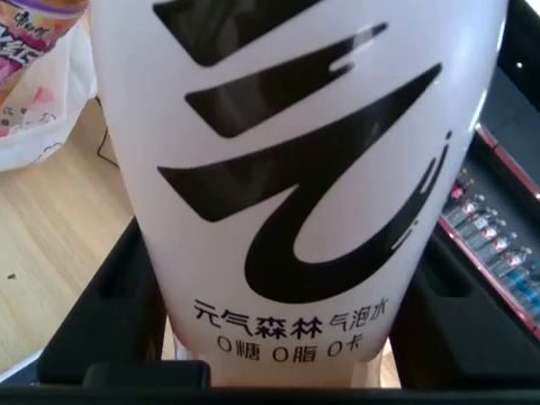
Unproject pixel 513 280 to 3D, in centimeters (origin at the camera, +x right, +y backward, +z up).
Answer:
(127.9, -206.1, -41.3)

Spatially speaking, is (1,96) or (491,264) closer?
(1,96)

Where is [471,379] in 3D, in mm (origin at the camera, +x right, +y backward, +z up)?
(34, -67, -30)

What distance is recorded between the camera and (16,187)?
0.32m

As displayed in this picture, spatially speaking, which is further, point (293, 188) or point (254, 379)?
point (254, 379)

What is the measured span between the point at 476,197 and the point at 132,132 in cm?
236.1

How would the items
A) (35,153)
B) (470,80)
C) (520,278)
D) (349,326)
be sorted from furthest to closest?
1. (520,278)
2. (35,153)
3. (349,326)
4. (470,80)

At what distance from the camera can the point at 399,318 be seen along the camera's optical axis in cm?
9.2

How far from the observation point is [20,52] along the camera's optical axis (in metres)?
0.25

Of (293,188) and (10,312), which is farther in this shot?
(10,312)

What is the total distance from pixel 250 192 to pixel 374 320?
1.64 inches

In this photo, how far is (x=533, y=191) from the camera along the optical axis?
200.6 cm

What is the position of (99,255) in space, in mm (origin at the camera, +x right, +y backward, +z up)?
(-164, -350, -52)

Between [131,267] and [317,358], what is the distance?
1.87 inches

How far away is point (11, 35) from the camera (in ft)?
0.78

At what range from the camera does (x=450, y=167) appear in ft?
0.21

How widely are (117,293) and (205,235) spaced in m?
0.03

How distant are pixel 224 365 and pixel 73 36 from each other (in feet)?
1.22

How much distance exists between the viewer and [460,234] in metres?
2.11

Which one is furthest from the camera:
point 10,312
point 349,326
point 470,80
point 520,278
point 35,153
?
point 520,278

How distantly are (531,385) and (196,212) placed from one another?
6.4 centimetres

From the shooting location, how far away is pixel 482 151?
2.10 m

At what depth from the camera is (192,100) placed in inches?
2.05
